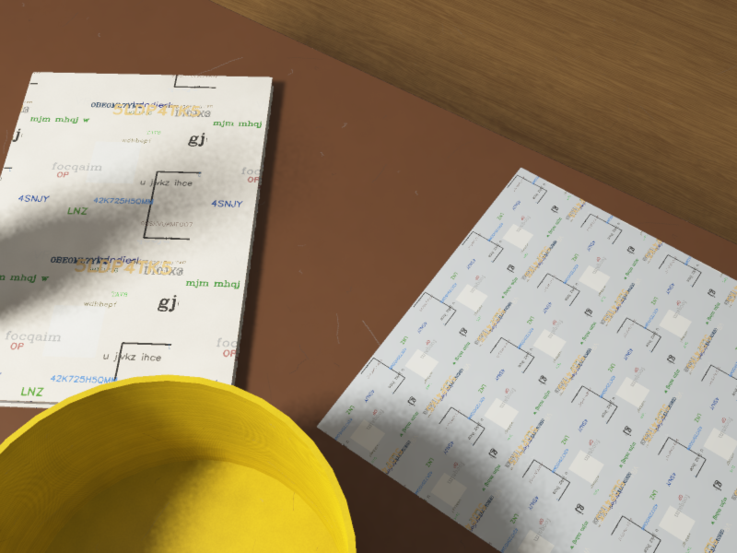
Question: Please tell me whether pixel (27, 48) or pixel (444, 378) is farther from the camera.
Answer: Pixel (27, 48) sits farther back.

Question: Can you tell me whether pixel (204, 481) or the book at (127, 229) is closer to the camera?
Answer: Pixel (204, 481) is closer to the camera.

Question: Let me check the distance from pixel (27, 48) to the book at (127, 229). (in centimetres) No need to be exact.
Answer: Best guess: 18 centimeters.

Question: For this image, determine the depth of pixel (561, 503). (in centimetres) No need to be exact.
Answer: About 48 centimeters.

Question: depth from camera for pixel (628, 82)
(in centimetres) No need to be exact.
Answer: The camera is 143 centimeters from pixel (628, 82).

Question: What's the depth of pixel (57, 373) in this frame? (in centimetres) No need to be exact.
Answer: It's 51 centimeters away.

